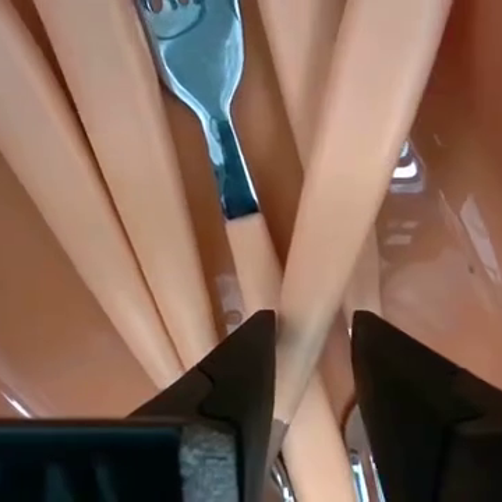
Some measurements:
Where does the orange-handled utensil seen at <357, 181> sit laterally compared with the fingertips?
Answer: Right by 0.3 inches.
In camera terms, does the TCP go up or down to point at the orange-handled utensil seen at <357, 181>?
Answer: Up.
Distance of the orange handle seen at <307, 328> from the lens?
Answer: 4.4 inches.
